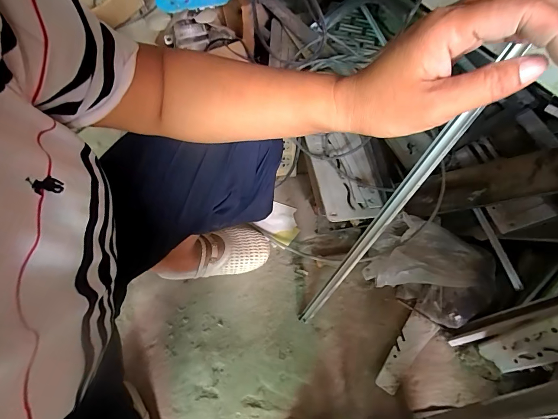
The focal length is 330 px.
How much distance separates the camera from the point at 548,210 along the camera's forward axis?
58.1 centimetres

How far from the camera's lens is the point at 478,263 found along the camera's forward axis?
577mm

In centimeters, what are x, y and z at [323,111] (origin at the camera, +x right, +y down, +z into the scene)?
(3.4, -7.4, 24.6)

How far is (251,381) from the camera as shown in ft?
1.948

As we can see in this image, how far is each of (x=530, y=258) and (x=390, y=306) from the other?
0.943 ft

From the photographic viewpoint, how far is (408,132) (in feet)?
0.729

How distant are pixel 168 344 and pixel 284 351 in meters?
0.232

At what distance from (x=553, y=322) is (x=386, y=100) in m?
0.394

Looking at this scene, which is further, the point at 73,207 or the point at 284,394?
the point at 284,394

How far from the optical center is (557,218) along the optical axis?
0.579m

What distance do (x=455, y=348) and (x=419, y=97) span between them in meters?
0.566

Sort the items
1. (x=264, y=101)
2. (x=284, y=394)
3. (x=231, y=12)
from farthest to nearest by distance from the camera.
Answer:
(x=231, y=12) > (x=284, y=394) > (x=264, y=101)

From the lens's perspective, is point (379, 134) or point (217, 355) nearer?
point (379, 134)

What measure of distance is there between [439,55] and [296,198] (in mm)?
606

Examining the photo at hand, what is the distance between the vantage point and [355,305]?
0.662 m

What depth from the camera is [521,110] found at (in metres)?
0.635

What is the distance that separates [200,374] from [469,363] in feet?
1.603

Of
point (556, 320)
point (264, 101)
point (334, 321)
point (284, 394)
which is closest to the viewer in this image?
point (264, 101)

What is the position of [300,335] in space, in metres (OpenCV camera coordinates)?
(0.043, 0.246, 0.635)

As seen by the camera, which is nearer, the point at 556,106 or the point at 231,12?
the point at 556,106

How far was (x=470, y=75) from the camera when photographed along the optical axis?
0.194m

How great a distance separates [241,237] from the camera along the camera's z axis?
704mm

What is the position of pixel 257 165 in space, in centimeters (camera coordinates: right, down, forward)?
(-2.5, -5.2, 38.6)
